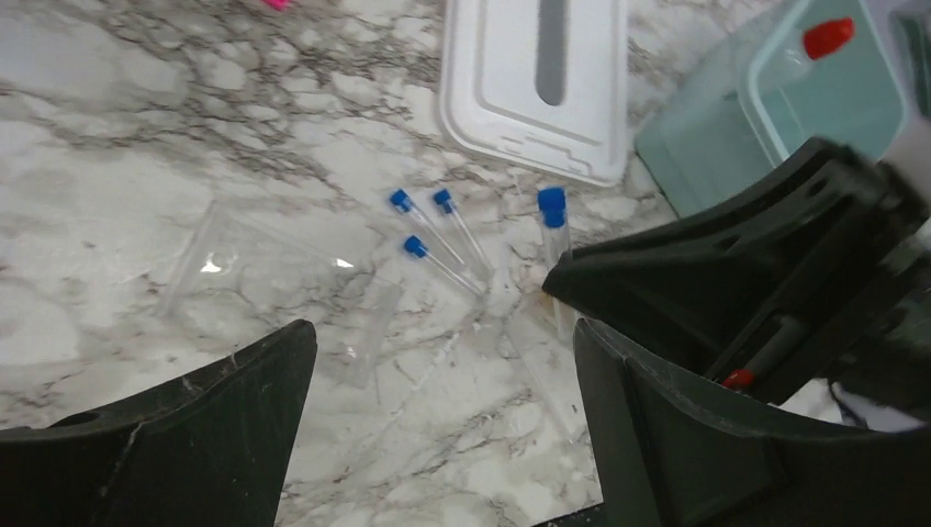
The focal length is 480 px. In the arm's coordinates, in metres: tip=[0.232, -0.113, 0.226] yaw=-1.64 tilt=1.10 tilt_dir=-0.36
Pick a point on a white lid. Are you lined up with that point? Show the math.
White lid: pixel (538, 81)
Spot straight below the gripper: (304, 335)
Gap right in the picture ~ 0.193 m
Gap up in the picture ~ 0.235 m
Picture right, in the arm's axes = (cos(yaw), sin(yaw)) = (cos(-1.64), sin(-1.64)) = (-0.069, -0.998)
Picture up, in the arm's axes = (-sin(yaw), cos(yaw)) = (0.998, -0.069)
Move = gap right * picture right + gap up * picture up = 0.193 * (-0.069, -0.998) + 0.235 * (0.998, -0.069) = (0.221, -0.209) m
New position = tip + move = (0.232, -0.113) + (0.221, -0.209) = (0.453, -0.322) m
Length of the move = sqrt(0.221**2 + (-0.209)**2) = 0.304 m
Lined up (within 0.02 m)? 0.304 >= 0.02, so no
